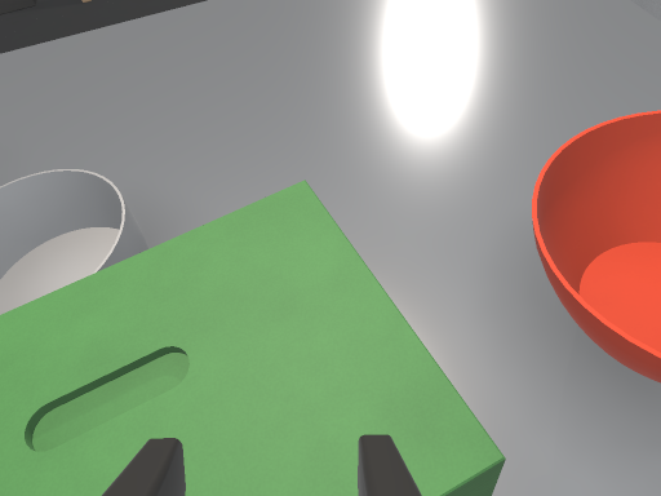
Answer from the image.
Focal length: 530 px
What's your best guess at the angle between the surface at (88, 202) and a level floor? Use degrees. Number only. 86
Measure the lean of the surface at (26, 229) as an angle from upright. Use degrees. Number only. 6
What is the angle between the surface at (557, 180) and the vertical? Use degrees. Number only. 19
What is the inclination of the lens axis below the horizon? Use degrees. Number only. 50
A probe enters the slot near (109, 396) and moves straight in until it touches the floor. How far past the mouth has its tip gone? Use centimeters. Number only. 0.4
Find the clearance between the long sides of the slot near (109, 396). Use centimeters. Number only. 1.5
